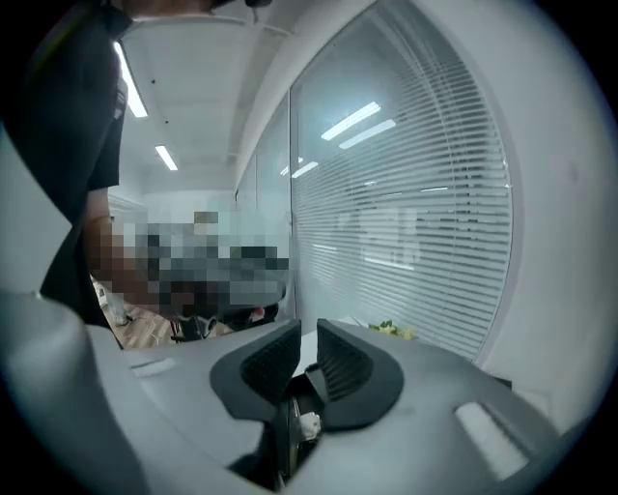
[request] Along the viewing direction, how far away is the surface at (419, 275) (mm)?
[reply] about 402 millimetres
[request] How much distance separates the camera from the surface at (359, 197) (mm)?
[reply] about 573 millimetres
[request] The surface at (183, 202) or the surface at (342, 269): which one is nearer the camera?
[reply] the surface at (342, 269)
